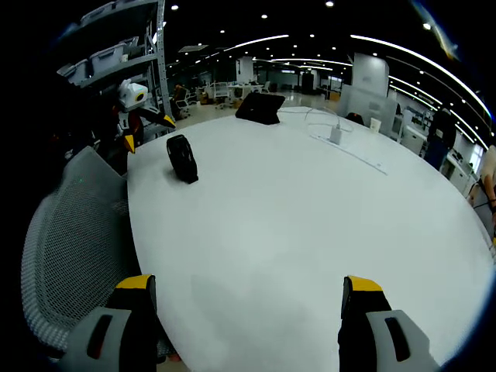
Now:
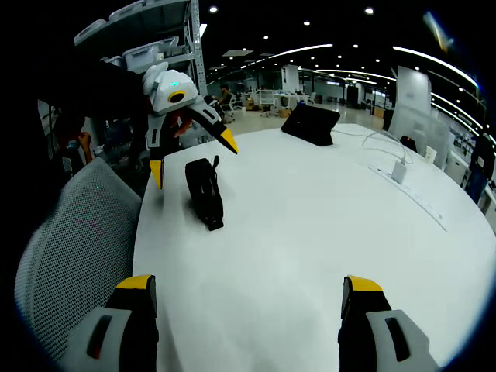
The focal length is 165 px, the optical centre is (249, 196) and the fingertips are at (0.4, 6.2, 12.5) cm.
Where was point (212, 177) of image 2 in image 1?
[188, 146]
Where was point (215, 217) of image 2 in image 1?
[192, 175]
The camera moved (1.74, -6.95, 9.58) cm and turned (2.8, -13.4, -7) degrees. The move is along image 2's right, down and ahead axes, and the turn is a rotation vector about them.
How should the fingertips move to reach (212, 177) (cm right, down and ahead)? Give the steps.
Same point in image 1: (188, 146)
Lens distortion: too large to triangulate
Depth by eye ≈ 25.6 cm
Right of the camera ≈ -5.8 cm
Down from the camera ≈ -3.1 cm
Offset = (right, down, depth) − fingertips = (-5.8, -3.1, 25.6) − (0.4, 6.2, 12.5) = (-6.2, -9.3, 13.1) cm
Between the fingers? no
